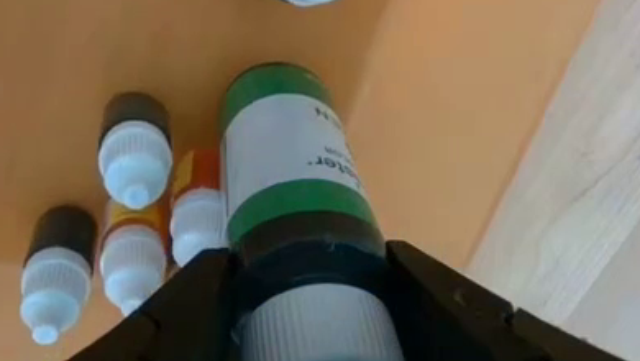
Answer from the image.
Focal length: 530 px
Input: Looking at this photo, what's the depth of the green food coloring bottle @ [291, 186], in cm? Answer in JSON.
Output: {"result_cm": 9.1}
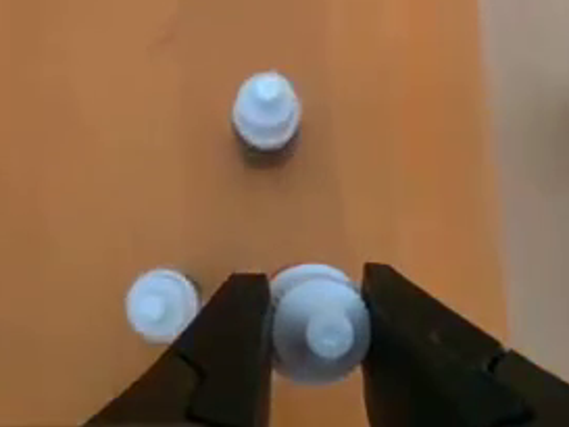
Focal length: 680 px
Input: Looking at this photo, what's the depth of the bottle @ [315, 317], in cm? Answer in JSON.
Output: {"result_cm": 9.2}
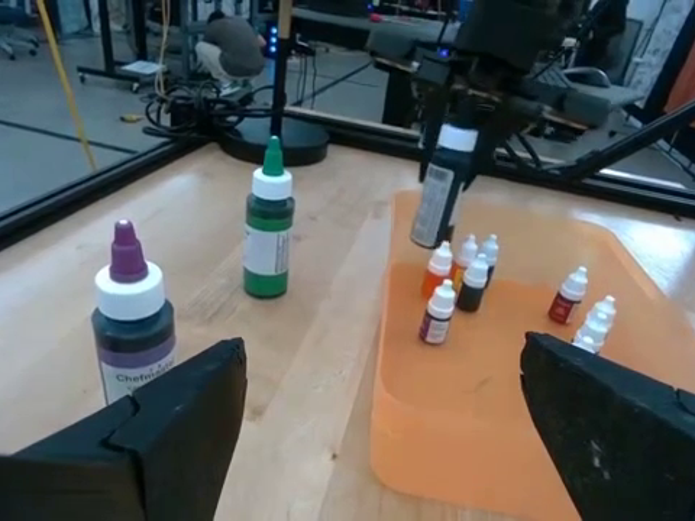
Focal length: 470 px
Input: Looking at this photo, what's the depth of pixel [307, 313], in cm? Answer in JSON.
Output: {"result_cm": 35.2}
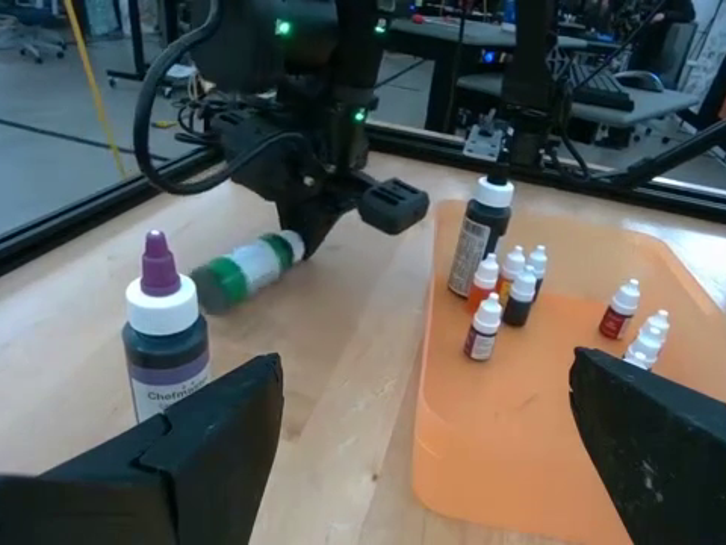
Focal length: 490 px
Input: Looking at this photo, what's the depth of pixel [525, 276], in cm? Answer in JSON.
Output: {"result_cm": 35.7}
